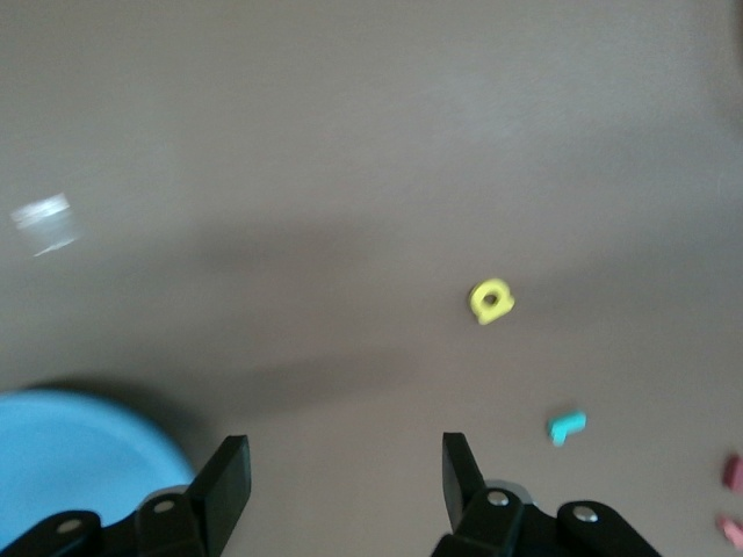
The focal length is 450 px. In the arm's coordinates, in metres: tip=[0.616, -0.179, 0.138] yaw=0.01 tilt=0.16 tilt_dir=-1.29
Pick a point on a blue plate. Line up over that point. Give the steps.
Blue plate: pixel (70, 453)
Where the gripper would land: (350, 324)
Offset right in the picture: about -0.200 m
Offset up in the picture: about -0.086 m
Picture right, in the arm's axes = (cos(yaw), sin(yaw)) = (cos(0.01), sin(0.01)) = (1.000, 0.010)
Picture up, in the arm's axes = (-sin(yaw), cos(yaw)) = (-0.010, 1.000)
Move = offset right * picture right + offset up * picture up = -0.200 * (1.000, 0.010) + (-0.086) * (-0.010, 1.000) = (-0.199, -0.088) m
Goal = tip + move = (0.616, -0.179) + (-0.199, -0.088) = (0.417, -0.267) m
Length of the move = sqrt((-0.199)^2 + (-0.088)^2) = 0.218 m
Lined up before moving (within 0.02 m)? 0.218 >= 0.02, so no
